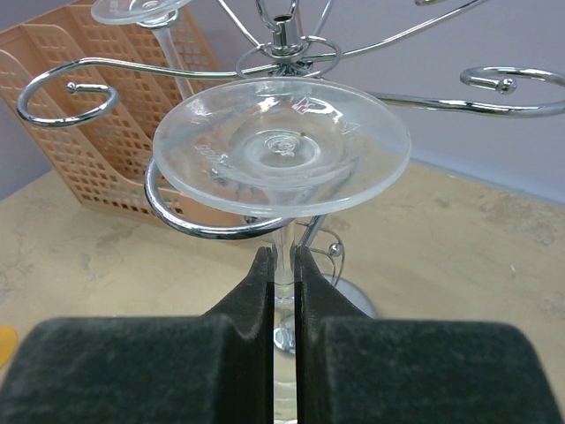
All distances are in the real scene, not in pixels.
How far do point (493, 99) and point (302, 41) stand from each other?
1.433 ft

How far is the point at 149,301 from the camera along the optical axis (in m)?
0.466

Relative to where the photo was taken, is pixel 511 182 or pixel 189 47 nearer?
pixel 511 182

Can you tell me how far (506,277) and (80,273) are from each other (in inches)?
23.27

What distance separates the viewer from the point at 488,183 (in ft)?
1.822

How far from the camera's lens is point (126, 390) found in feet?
0.101

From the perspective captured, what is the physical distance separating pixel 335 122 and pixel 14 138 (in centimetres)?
79.5

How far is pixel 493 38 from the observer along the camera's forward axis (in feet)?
1.466

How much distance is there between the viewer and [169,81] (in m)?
0.647

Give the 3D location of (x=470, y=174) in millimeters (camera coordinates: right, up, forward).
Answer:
(309, 72, 583)

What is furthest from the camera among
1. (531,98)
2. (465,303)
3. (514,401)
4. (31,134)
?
(31,134)

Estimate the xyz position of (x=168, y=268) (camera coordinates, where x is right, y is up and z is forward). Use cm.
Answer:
(-17.4, -7.4, 50.2)

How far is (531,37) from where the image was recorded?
42.4 cm

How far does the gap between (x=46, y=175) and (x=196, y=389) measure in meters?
0.831

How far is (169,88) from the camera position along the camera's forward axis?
656 millimetres

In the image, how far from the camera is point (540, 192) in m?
0.531

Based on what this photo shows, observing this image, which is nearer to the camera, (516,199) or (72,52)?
(72,52)

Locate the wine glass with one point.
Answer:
(281,146)
